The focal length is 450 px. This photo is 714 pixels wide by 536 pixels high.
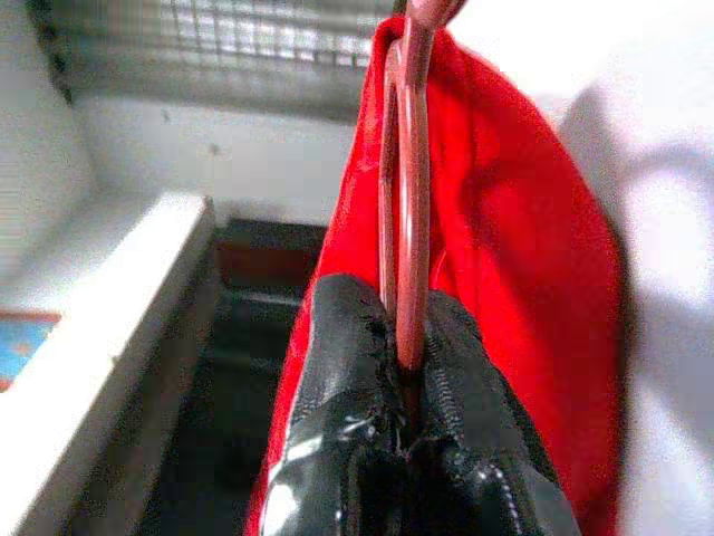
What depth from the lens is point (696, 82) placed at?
13.6cm

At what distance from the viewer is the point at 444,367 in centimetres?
6.6

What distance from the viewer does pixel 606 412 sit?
14.8 centimetres

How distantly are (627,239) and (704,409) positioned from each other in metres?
0.062

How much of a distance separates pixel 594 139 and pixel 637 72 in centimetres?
3.1

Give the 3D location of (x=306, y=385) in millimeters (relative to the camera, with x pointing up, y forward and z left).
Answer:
(-17, 63, 7)

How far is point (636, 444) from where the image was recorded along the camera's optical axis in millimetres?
145

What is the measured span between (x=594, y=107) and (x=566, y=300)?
0.098m

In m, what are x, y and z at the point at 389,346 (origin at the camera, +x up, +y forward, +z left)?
(-0.013, 0.069, -0.005)

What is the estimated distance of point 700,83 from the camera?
0.134 m

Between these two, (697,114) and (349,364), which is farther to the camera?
(697,114)

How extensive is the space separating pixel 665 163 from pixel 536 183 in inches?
1.60

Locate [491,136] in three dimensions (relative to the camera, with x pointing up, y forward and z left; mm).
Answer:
(44, 155, -47)

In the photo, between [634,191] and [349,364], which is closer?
[349,364]

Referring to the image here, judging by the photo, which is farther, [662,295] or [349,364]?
[662,295]

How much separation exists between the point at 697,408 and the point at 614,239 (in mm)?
65

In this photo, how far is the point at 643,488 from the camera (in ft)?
0.462

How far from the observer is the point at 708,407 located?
120 mm

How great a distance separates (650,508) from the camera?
13.7cm

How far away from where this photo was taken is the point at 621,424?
15.1 centimetres

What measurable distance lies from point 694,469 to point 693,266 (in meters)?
0.057
